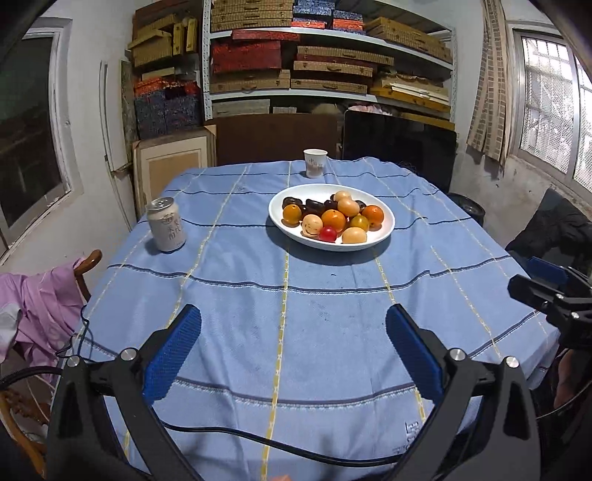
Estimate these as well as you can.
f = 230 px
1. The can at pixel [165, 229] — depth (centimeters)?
approx. 35.8 cm
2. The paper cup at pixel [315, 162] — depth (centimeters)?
approx. 65.8 cm
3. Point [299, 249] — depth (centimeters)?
approx. 39.8 cm
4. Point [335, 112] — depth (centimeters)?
approx. 139.9 cm
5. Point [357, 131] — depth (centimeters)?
approx. 133.0 cm
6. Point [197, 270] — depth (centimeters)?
approx. 34.7 cm
